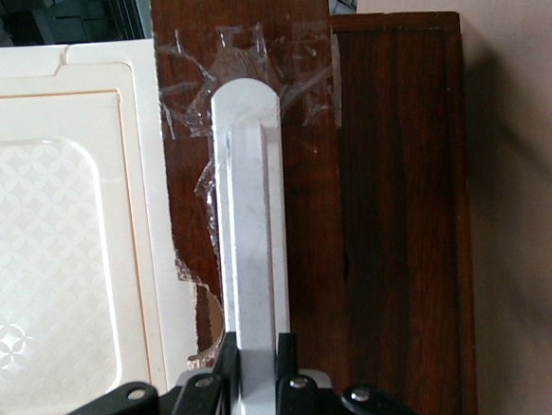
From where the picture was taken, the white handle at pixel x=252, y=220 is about 13.7 centimetres away.
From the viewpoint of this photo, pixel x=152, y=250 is 27.5 centimetres away.
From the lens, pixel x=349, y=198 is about 26.4 centimetres away.
